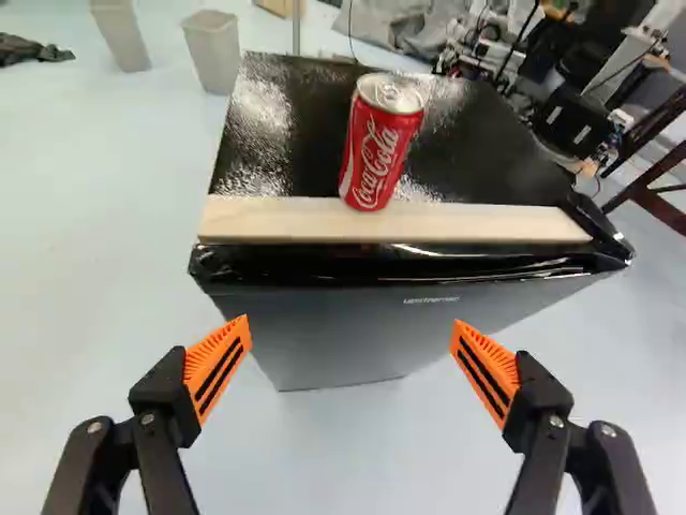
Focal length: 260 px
Taking depth into account, the red can and the black fridge are 217 mm apart.
Of the two, the pale wooden strip and the black fridge, the farther is the black fridge.
The length of the pale wooden strip is about 425 mm.
The z-distance from the camera to the red can is 205 mm.
